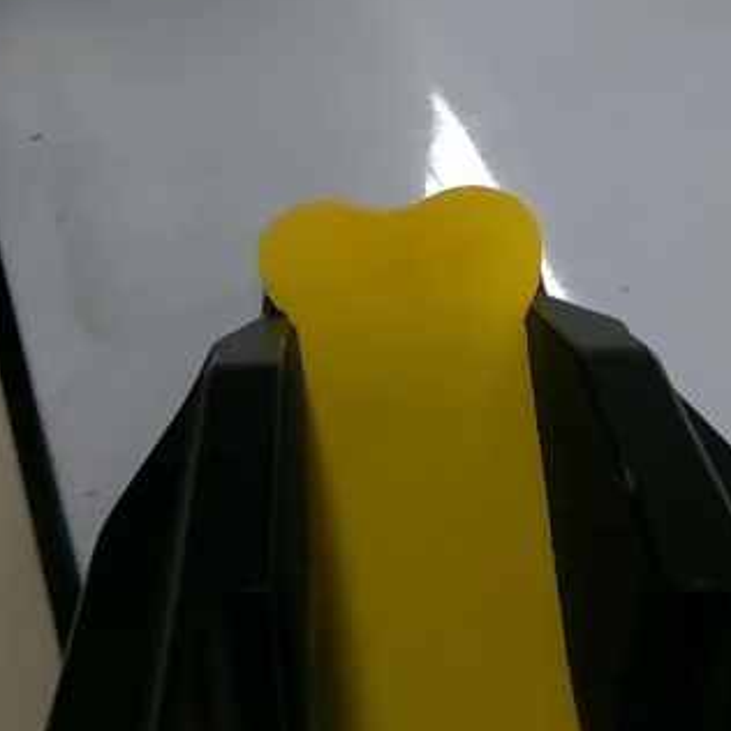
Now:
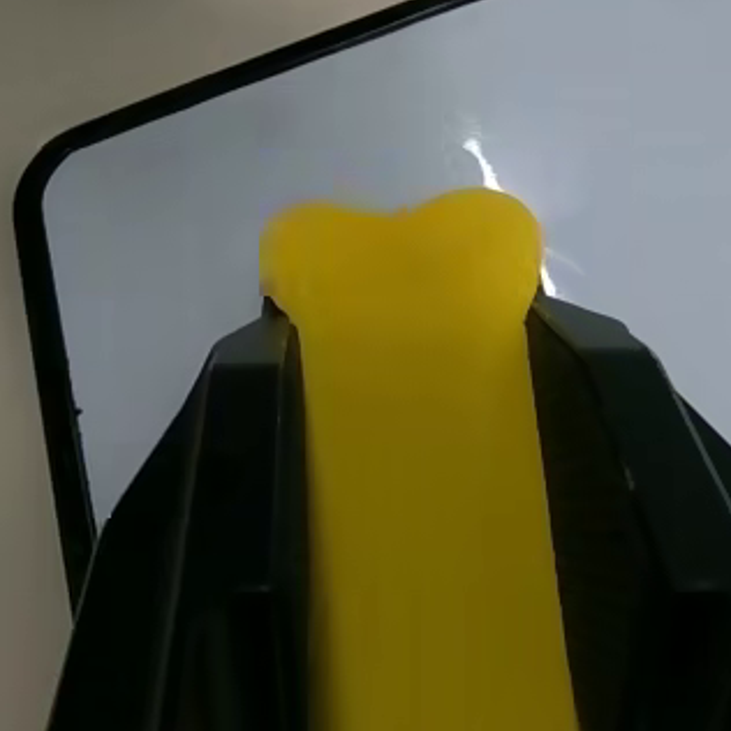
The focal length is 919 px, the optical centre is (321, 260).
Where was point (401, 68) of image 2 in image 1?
out of view
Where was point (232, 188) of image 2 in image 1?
out of view
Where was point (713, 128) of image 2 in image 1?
out of view
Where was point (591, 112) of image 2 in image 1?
out of view
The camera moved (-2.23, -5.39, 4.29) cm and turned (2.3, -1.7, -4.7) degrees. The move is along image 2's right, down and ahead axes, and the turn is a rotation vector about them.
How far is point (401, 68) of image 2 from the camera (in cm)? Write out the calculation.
Same point in image 1: out of view, so can't triangulate
Depth by eye: about 14.4 cm
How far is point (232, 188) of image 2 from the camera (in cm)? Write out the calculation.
Same point in image 1: out of view, so can't triangulate
Depth by eye: about 13.9 cm
